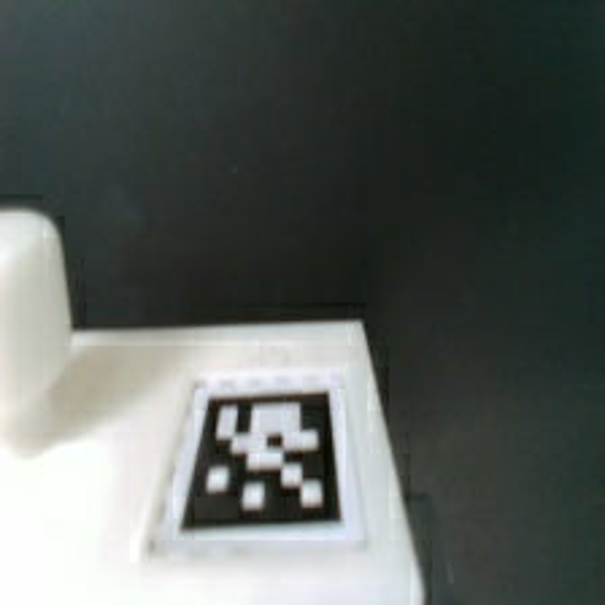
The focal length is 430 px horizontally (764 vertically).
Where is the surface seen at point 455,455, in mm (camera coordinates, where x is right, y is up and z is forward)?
(38, -23, 111)

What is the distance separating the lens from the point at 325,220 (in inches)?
4.00

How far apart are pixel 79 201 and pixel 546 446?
121 mm

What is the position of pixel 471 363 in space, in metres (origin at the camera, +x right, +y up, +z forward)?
(0.041, -0.009, 0.108)

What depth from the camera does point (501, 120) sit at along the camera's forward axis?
9.9 centimetres

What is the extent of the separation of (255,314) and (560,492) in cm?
8.4

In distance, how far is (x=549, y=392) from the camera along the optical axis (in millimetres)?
109

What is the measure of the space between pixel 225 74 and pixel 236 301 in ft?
0.098

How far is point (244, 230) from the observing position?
0.333ft

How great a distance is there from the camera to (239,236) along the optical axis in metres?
0.102

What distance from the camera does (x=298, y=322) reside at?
0.344ft

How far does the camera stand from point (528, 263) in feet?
0.342

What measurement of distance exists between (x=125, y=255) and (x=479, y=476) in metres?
0.094

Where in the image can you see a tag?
(266, 460)

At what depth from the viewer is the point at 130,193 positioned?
0.327ft
